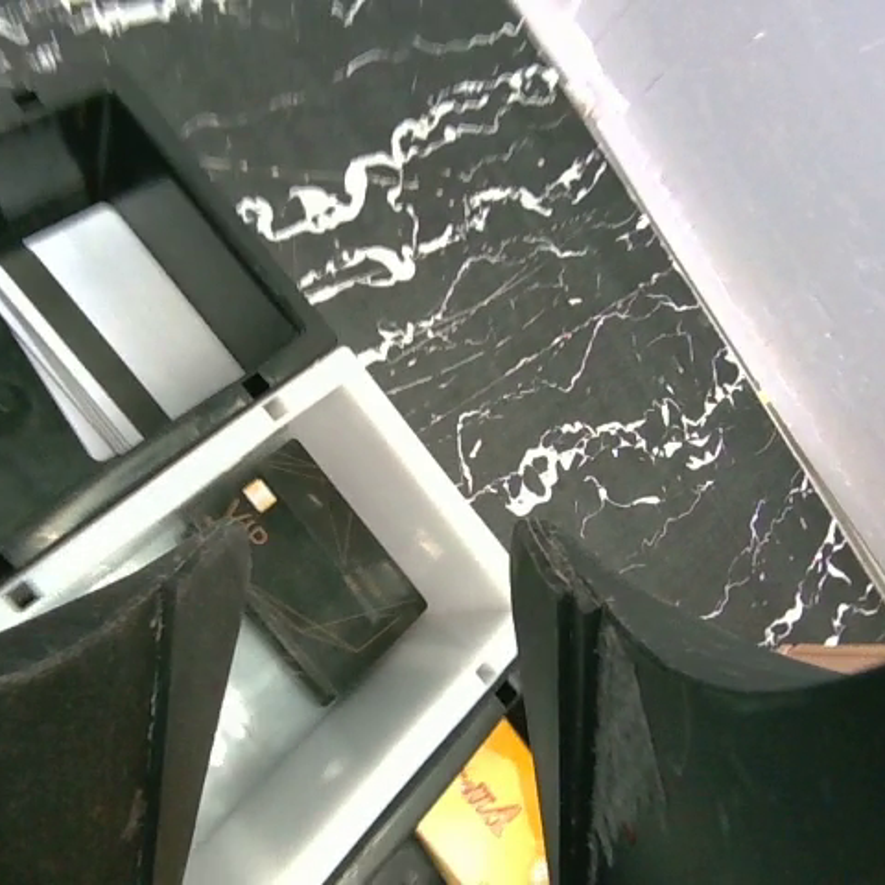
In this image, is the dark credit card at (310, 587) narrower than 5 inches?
Yes
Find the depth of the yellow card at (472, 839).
11.3 inches
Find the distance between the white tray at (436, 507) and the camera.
10.0 inches
